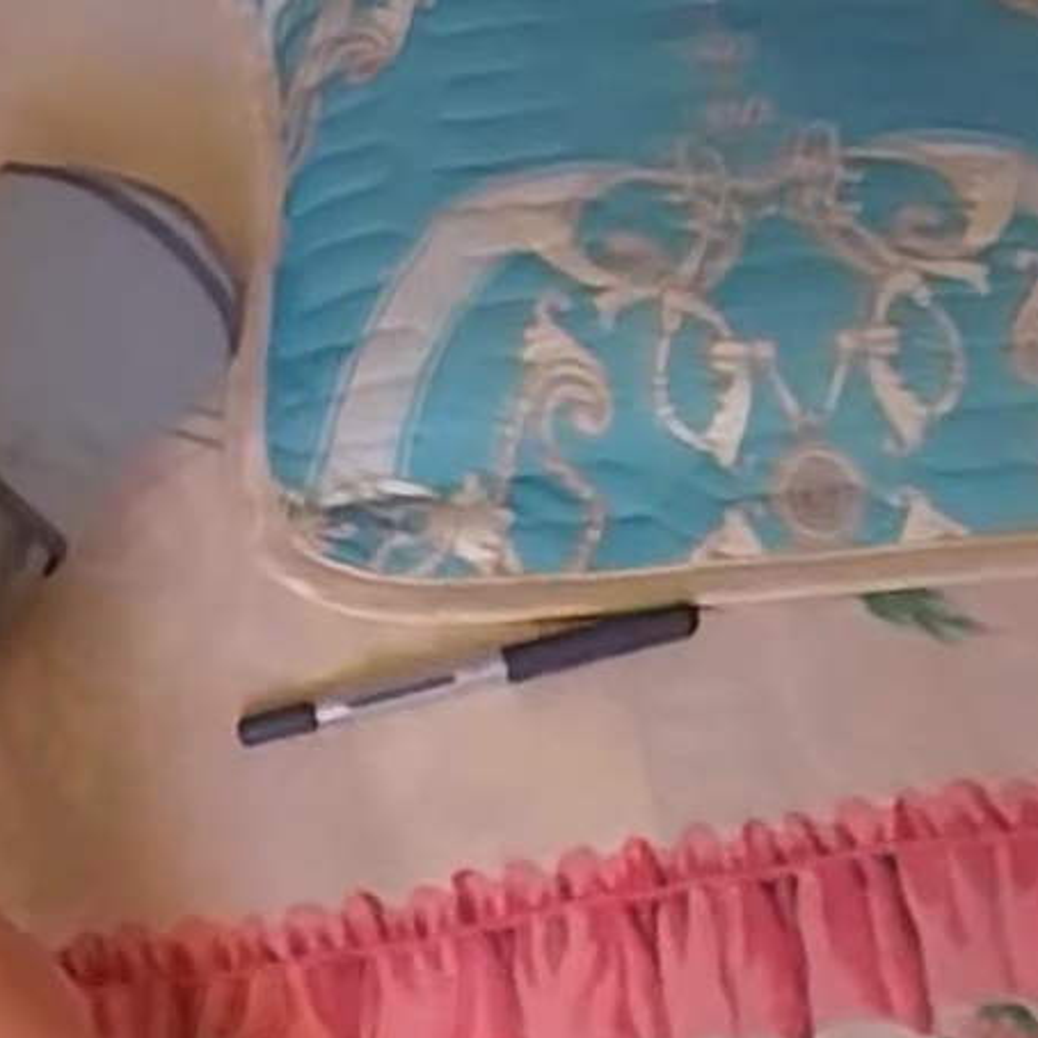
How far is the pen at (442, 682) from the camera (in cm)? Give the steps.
Edges: (237, 735), (702, 612)
Real size across the line of sight ≈ 13.9 cm
Size in the image = sqrt((702 - 237)^2 + (735 - 612)^2) = 481 px
Focal length ≈ 1810 px
Distance = focal length * real size / size in the image = 1810 * 13.9 / 481 = 52.3 cm
